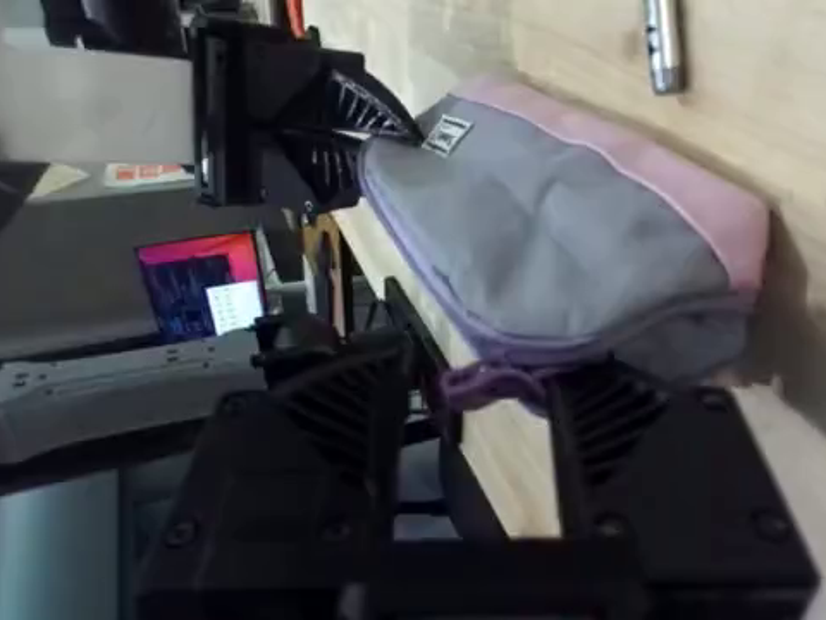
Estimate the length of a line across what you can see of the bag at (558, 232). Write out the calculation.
Physical size ≈ 12.5 cm
Endpoints: (402, 251), (766, 209)
Size in the image = √((766 − 402)² + (251 − 209)²) = 366 px
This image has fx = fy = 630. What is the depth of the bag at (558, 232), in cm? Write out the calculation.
Distance = focal length × physical size / size in the image = 630 × 12.5 / 366 = 21.5 cm
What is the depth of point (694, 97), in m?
0.224
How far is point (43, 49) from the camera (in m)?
0.302
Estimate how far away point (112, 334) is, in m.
2.888
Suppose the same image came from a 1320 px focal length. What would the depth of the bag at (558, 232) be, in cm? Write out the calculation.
Distance = focal length × physical size / size in the image = 1320 × 12.5 / 366 = 45.1 cm
